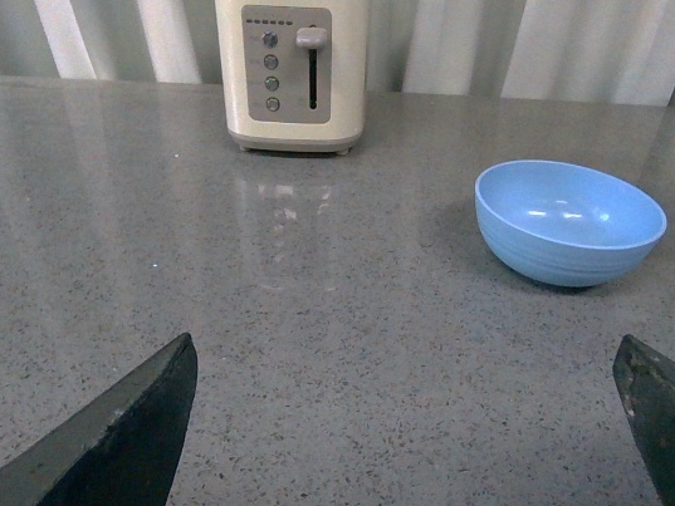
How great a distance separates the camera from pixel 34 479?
2.54 inches

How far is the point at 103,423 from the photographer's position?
0.242 ft

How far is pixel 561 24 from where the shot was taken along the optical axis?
0.705 m

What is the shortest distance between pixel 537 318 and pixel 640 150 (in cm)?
40.8

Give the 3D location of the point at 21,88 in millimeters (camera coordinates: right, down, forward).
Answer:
(-465, -243, 746)

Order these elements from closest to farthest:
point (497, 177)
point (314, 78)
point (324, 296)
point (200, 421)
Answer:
point (200, 421) < point (324, 296) < point (497, 177) < point (314, 78)

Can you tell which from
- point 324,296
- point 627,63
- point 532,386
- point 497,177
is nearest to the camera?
point 532,386

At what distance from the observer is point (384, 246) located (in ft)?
1.329

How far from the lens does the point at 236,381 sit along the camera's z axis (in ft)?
0.938

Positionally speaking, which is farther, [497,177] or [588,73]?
[588,73]

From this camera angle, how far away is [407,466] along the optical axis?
0.243 meters

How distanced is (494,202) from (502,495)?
0.774ft

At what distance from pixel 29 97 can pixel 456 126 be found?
1.962 ft

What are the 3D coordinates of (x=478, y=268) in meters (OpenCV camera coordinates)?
(0.108, 0.011, 0.381)

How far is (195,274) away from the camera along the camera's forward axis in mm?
370

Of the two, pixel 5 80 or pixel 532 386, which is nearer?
pixel 532 386

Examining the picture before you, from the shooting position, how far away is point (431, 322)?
12.99 inches

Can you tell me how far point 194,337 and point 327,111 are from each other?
0.952ft

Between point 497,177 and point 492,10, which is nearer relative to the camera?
point 497,177

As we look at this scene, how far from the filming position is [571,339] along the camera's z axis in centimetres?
31.9

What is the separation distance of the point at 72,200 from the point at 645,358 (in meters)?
0.480

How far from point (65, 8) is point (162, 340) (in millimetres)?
645

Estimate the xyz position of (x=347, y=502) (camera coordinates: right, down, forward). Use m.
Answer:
(0.005, 0.113, 0.227)
